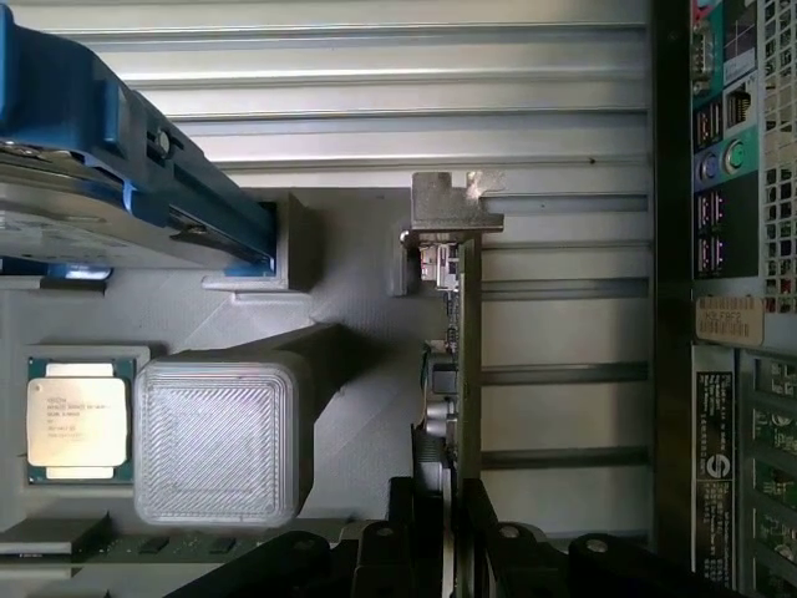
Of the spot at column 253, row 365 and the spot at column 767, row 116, the spot at column 253, row 365 is higher.
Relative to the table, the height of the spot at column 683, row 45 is 2.6cm.
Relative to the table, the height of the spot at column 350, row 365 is 0.0cm.
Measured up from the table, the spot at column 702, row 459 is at 1.8cm.
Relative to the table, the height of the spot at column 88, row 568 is 2.3cm.
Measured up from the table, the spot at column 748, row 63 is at 5.7cm.
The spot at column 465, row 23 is 0.0cm above the table.
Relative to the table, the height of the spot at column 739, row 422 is 2.1cm.
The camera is 22.4cm above the table.
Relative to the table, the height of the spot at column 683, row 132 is 2.3cm.
